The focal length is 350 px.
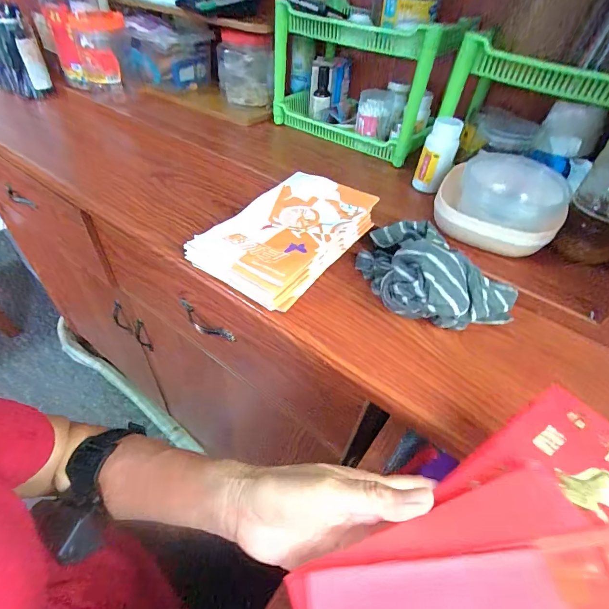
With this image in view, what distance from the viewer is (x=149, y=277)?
1.761 ft

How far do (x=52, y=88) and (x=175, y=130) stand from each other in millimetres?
307

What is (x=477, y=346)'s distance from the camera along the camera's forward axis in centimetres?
35.6

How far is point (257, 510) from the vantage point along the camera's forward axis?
0.214 meters

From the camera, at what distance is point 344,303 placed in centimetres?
37.7

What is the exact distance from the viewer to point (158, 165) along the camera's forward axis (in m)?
0.577

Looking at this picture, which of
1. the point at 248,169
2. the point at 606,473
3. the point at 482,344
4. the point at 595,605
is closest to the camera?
the point at 595,605

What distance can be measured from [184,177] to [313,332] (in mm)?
367

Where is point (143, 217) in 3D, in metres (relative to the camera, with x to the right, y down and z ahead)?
(-0.218, -0.117, 0.468)

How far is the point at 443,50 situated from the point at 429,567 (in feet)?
1.957

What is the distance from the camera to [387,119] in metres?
0.594

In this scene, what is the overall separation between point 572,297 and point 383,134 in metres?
0.397

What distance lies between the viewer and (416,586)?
189mm

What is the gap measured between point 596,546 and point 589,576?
0.054 ft

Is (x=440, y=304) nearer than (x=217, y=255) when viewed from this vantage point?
Yes

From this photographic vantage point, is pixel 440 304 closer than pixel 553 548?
No

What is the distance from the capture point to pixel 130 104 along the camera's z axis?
68.8 centimetres

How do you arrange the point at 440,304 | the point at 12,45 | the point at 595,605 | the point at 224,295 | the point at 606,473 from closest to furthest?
the point at 595,605 < the point at 606,473 < the point at 440,304 < the point at 224,295 < the point at 12,45

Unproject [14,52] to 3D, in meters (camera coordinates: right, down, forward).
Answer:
(-0.556, -0.482, 0.666)

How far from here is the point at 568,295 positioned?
1.359ft

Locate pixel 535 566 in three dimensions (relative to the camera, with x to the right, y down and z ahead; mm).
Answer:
(126, 143, 190)

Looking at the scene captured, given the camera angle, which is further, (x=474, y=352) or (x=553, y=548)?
(x=474, y=352)

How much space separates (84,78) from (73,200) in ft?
1.137
